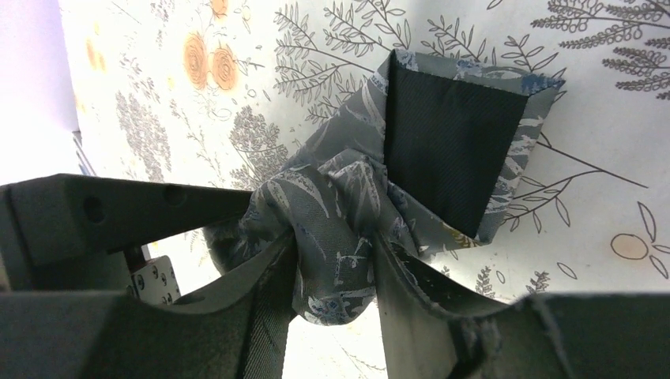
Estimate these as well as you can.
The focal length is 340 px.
(1) Which of the point at (x=210, y=160) or the point at (x=486, y=135) is the shorter distance from the camera?
A) the point at (x=210, y=160)
B) the point at (x=486, y=135)
Solution: B
(2) Which of the point at (x=631, y=82) or the point at (x=144, y=69) is the shorter distance from the camera?
A) the point at (x=144, y=69)
B) the point at (x=631, y=82)
Solution: B
(3) Which of the point at (x=428, y=234) or the point at (x=60, y=86) is the shorter distance from the camera?
A) the point at (x=428, y=234)
B) the point at (x=60, y=86)
Solution: A
